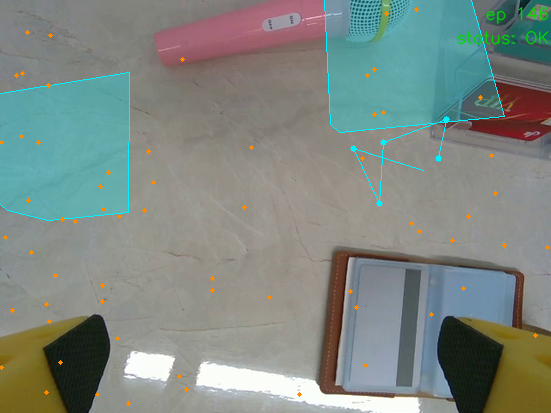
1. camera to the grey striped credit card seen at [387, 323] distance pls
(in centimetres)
about 24.6 centimeters
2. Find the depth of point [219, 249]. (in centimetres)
about 24.3 centimeters
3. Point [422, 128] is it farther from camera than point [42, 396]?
yes
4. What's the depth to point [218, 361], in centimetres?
about 24.0 centimeters
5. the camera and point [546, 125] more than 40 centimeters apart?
no
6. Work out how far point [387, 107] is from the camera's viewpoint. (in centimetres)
about 26.3 centimeters
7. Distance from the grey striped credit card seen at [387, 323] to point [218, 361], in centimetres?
about 12.5 centimeters
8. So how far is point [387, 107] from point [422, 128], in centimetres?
about 3.3 centimeters
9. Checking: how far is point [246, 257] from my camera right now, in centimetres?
about 24.5 centimeters
